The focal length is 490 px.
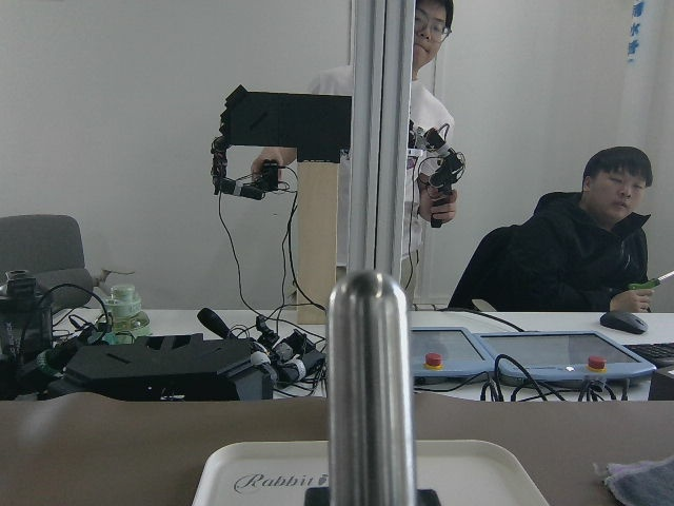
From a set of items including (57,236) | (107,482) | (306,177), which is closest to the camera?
(107,482)

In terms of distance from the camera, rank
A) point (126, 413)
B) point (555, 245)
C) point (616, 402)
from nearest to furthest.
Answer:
point (126, 413) < point (616, 402) < point (555, 245)

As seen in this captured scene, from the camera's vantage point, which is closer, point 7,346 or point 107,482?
point 107,482

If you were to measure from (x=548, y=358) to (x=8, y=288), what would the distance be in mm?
985

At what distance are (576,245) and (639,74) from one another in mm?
1084

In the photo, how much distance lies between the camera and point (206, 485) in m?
0.44

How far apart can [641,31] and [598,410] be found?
2.17 m

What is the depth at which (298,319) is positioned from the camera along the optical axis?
121.6 centimetres

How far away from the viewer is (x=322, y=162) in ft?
3.75

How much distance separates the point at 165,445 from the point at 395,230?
34.1 centimetres

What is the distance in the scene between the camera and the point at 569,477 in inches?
19.19

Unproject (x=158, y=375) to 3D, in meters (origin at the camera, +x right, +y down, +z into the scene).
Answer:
(-0.234, 0.156, 0.639)

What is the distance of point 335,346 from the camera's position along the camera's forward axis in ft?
0.34

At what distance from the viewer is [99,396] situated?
0.60 meters

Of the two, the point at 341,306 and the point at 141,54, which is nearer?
the point at 341,306

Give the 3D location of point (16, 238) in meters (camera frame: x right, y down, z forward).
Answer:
(-1.326, -0.071, 2.016)

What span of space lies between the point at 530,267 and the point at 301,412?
1.30 meters

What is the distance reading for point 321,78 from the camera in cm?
154.1

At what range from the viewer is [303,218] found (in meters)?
1.17

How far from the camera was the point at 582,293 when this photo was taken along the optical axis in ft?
5.12

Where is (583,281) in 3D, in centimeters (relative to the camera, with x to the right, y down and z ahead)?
(81.7, 8.6, 162.4)

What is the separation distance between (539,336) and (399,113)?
2.503 ft

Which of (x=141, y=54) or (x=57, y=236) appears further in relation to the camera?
(x=141, y=54)
